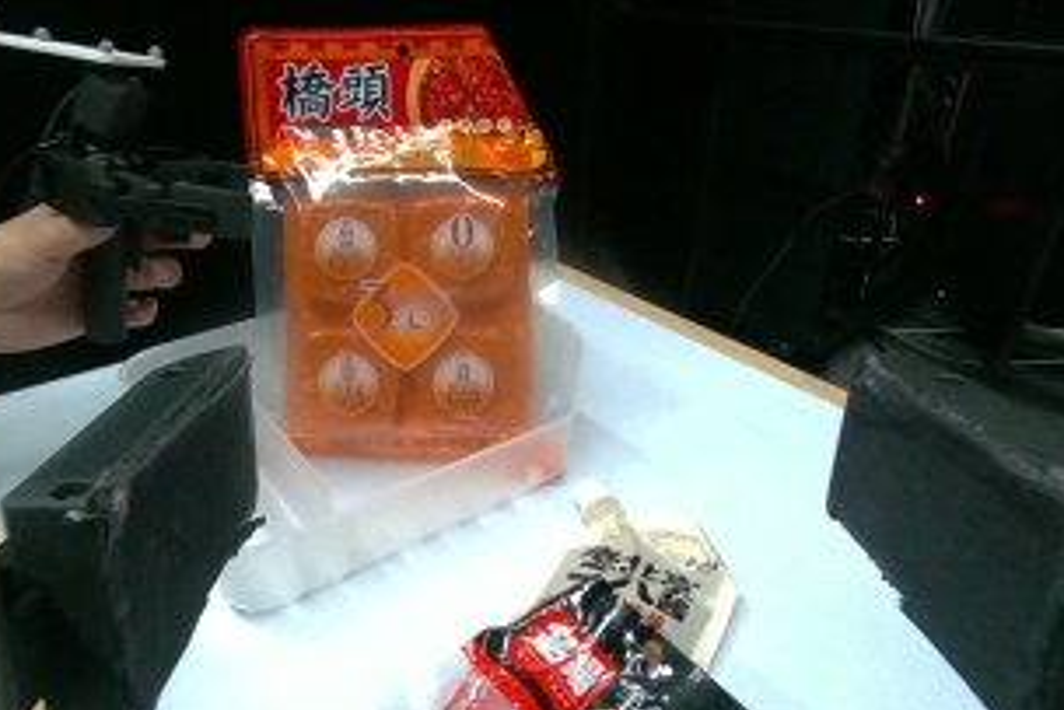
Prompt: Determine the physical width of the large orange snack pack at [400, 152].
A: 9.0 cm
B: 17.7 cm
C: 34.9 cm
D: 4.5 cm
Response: B

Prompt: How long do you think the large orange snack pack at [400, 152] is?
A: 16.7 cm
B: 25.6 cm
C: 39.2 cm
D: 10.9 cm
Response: B

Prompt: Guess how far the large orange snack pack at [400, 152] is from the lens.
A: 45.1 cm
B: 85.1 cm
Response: A

